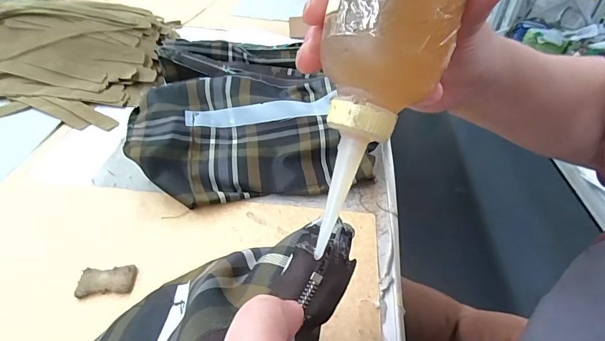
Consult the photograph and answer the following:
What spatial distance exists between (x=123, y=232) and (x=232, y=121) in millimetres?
182

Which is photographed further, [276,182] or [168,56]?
[168,56]

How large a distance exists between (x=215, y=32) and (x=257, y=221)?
1.955 feet

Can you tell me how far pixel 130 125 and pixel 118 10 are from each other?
1.053ft

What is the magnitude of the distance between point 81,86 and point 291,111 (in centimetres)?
36.8

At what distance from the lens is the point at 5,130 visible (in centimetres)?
51.4

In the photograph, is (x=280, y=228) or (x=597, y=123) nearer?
(x=597, y=123)

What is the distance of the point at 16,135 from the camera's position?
1.673 ft

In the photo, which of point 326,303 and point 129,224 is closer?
point 326,303

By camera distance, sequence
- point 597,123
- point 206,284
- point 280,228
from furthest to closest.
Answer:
point 280,228 > point 597,123 > point 206,284

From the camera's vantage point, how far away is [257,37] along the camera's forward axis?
0.831m

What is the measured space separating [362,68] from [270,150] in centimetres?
31.6

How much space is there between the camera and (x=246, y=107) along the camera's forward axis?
0.456 metres

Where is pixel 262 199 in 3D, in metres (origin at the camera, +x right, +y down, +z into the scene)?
(-0.047, 0.034, 0.424)

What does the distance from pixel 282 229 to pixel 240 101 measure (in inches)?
7.01

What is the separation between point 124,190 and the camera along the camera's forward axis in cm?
43.0

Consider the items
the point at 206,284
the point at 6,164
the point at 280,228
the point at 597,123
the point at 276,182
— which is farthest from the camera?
the point at 6,164

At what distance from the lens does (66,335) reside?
304 millimetres

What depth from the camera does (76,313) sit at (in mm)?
316

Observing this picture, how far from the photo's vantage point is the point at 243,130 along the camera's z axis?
467mm

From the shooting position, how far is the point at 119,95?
0.580 m

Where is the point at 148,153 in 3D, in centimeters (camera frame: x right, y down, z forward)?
(-17.7, -2.0, 41.6)

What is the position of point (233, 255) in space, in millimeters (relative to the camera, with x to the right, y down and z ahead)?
(-40, 49, 209)
